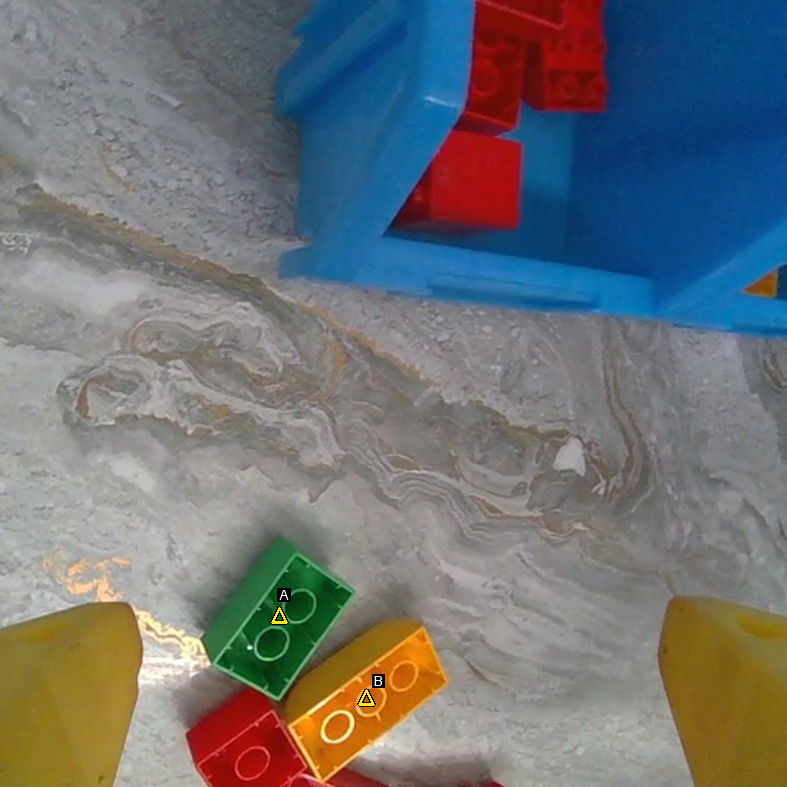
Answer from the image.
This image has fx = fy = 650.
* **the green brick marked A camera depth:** 23.2cm.
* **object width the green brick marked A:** 3.7cm.
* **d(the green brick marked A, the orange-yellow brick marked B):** 5.7cm.
